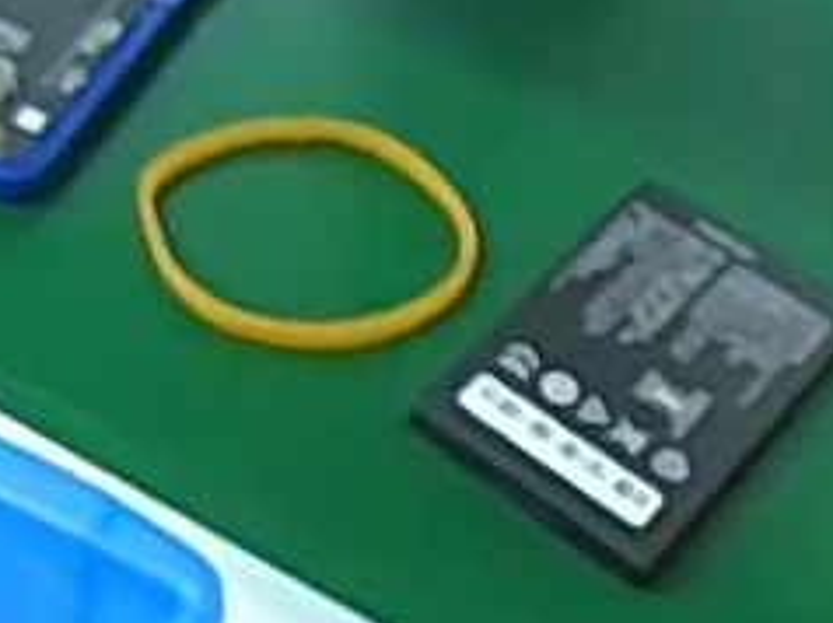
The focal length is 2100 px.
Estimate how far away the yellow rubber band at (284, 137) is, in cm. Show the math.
Edge pixels: (138, 229), (481, 232)
True span ≈ 7.7 cm
Apparent span = √((481 − 138)² + (232 − 229)²) = 343 px
Distance from the camera = focal length × true span / apparent span = 2100 × 7.7 / 343 = 47.1 cm
